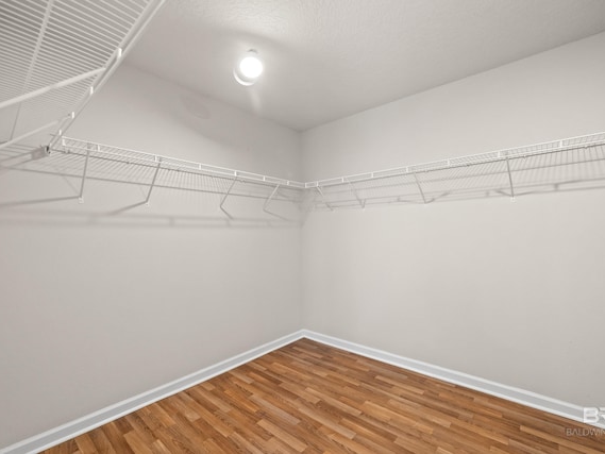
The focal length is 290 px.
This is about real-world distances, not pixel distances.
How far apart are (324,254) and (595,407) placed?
2.25m

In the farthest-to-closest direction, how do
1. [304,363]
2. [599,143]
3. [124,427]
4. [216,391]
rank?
[304,363] → [216,391] → [124,427] → [599,143]

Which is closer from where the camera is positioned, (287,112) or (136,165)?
(136,165)

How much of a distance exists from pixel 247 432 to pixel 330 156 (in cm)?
249

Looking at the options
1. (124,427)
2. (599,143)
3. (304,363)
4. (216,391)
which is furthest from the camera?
(304,363)

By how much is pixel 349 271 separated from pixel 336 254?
226mm

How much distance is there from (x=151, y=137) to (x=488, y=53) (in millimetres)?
2457

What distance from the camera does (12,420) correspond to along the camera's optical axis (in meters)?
1.59

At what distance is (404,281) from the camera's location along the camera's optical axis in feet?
8.19

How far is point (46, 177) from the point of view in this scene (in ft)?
5.68

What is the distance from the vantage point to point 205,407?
1.98 meters

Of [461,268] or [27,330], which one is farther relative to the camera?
[461,268]

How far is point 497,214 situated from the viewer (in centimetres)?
204

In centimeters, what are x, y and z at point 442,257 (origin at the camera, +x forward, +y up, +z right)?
(229, -25, 115)

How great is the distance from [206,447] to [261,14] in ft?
7.97

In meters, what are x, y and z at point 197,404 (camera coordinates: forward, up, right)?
(2.02, -1.24, -0.73)

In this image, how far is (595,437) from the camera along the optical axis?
157cm

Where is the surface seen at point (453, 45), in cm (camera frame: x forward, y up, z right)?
(182, 119, 99)

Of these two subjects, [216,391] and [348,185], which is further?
[348,185]

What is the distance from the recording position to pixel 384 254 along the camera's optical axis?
8.65 ft

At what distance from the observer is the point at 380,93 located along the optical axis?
2458 millimetres

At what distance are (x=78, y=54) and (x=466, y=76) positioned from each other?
7.99 feet

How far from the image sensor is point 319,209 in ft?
10.4
